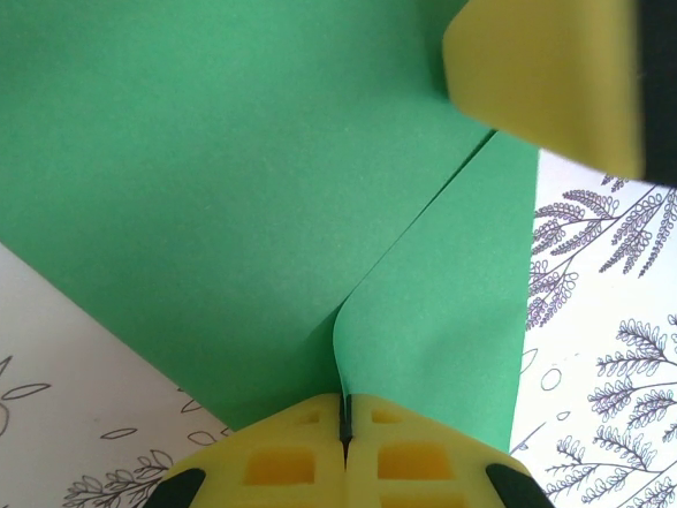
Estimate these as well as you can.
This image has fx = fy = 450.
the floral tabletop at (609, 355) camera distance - 4.6 in
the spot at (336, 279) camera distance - 3.5 in
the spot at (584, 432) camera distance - 4.7 in
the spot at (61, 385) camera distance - 3.0 in
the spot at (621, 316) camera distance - 4.6 in
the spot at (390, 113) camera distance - 3.4 in
